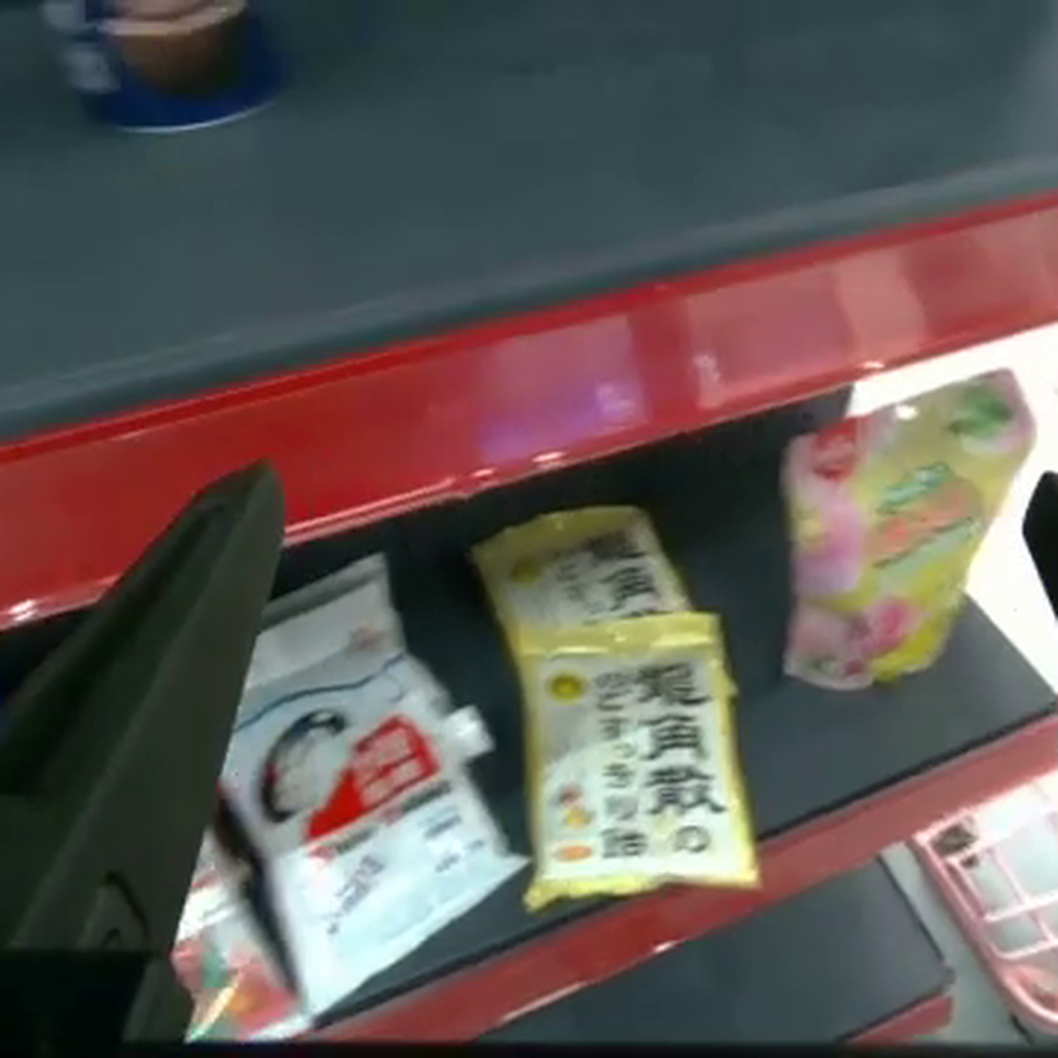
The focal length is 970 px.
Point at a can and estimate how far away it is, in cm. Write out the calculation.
Location: (168, 60)
Endpoints: (66, 66), (277, 66)
Size in pixels = 277 - 66 = 211 px
True size ≈ 6.7 cm
Distance from the camera = focal length × true size / size in pixels = 970 × 6.7 / 211 = 30.8 cm
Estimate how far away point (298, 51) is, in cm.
37.2
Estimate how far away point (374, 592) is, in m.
0.630
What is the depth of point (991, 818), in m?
1.070
